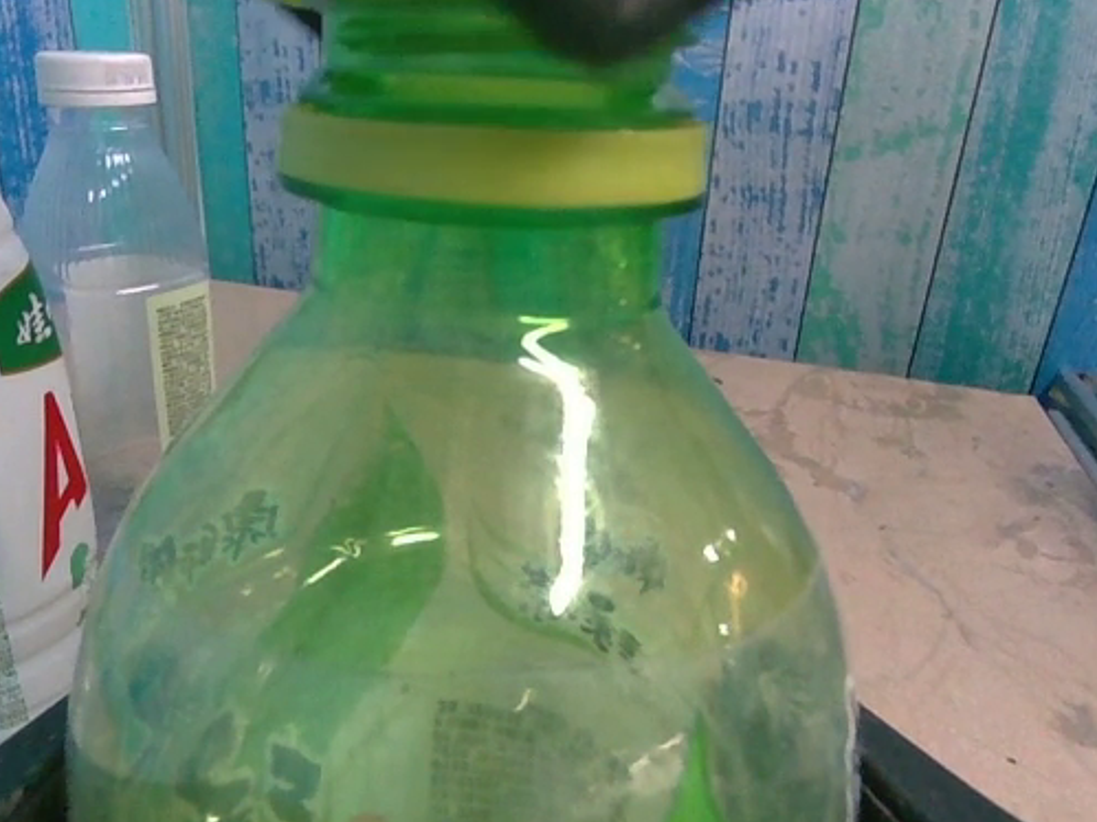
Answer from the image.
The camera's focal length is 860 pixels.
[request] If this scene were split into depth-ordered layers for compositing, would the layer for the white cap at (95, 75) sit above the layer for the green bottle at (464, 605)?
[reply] no
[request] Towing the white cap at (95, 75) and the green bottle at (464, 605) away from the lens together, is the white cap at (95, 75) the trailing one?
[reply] no
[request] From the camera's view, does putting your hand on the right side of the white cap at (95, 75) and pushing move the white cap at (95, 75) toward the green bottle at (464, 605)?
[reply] no
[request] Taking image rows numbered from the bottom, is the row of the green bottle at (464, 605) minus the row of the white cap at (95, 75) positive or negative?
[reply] negative
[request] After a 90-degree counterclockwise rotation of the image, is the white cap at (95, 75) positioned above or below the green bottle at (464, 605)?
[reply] below
